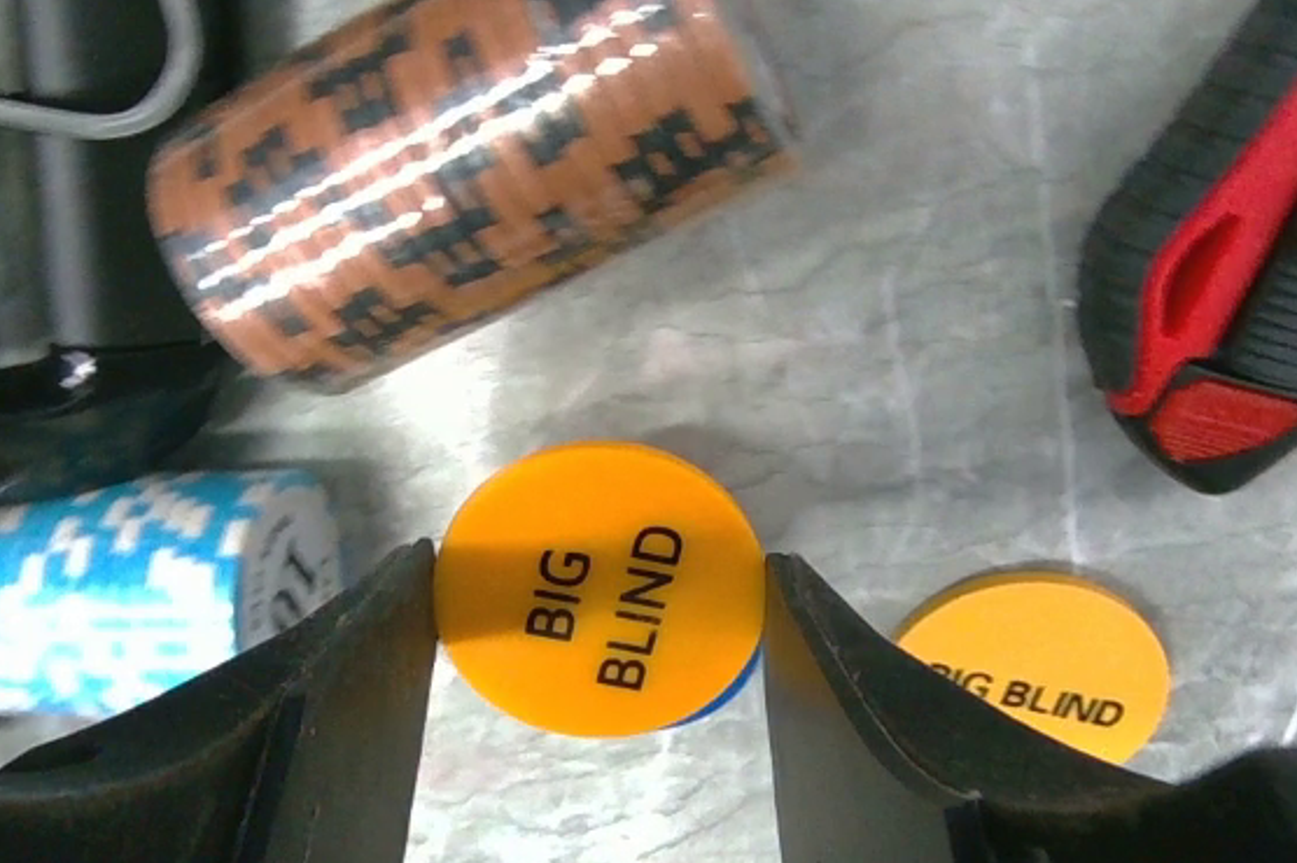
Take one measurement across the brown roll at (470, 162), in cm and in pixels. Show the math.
Physical size ≈ 3.4 cm
Edge pixels: (389, 4), (535, 290)
Size in pixels = √((535 - 389)² + (290 - 4)²) = 321 px
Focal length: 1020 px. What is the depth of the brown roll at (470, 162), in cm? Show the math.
Distance = focal length · physical size / size in pixels = 1020 · 3.4 / 321 = 10.8 cm
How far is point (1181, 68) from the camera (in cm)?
13.0
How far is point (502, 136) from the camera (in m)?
0.10
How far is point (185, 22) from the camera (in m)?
0.12
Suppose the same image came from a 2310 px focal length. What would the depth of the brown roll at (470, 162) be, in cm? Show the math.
Distance = focal length · physical size / size in pixels = 2310 · 3.4 / 321 = 24.5 cm
